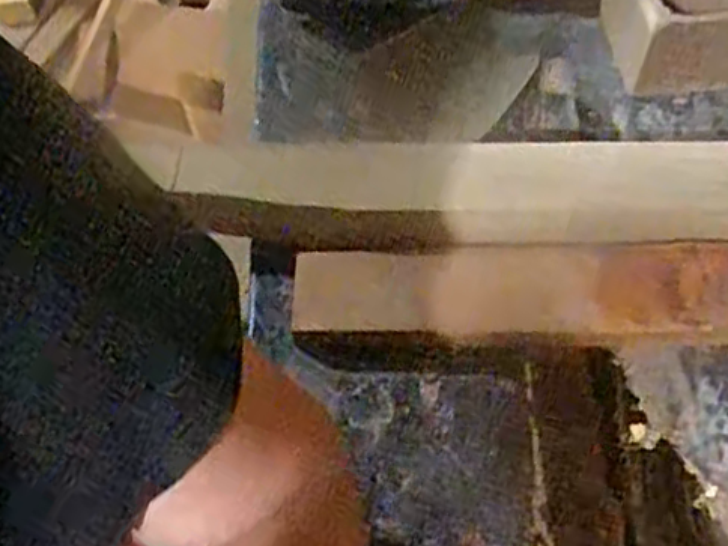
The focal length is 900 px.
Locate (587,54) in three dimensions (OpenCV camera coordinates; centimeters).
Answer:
(14.7, -14.3, 58.7)

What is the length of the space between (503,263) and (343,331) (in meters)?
0.091

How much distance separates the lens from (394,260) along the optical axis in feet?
1.573

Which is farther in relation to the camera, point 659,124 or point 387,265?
point 659,124

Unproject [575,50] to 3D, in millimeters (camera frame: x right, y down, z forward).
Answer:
(139, -146, 588)

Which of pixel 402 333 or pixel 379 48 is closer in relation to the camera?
pixel 402 333

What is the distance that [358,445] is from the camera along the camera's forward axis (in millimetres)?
444

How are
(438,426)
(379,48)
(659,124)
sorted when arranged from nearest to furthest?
(438,426), (659,124), (379,48)

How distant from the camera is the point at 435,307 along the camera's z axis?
0.462m

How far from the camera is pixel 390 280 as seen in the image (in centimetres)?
47.1

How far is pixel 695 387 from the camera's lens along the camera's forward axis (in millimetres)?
467

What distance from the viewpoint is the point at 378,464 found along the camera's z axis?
1.446ft

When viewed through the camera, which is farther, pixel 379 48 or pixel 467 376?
pixel 379 48

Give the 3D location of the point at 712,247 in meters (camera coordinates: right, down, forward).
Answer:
(0.189, -0.014, 0.484)

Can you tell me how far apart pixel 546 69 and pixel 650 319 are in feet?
0.706

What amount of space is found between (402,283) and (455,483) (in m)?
0.105

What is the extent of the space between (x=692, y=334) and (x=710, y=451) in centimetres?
6.0

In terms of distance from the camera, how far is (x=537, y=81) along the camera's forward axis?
1.970 feet

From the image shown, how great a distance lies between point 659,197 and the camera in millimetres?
479

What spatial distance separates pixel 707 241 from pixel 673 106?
120 mm

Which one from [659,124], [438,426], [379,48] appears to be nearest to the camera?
[438,426]

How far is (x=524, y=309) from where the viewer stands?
1.506 feet

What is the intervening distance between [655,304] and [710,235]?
58mm
